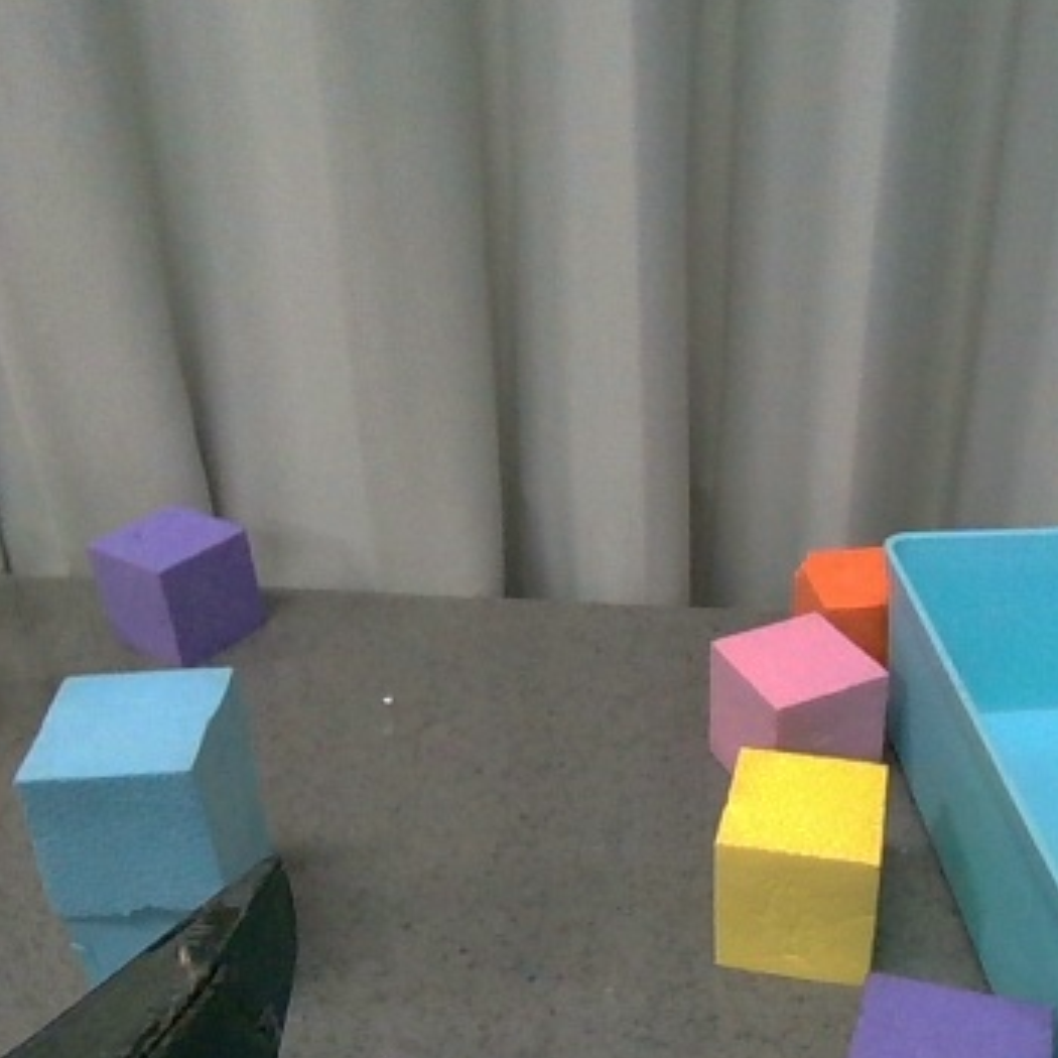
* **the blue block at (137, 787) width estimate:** 8.1 centimeters
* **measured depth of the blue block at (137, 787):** 38.4 centimeters
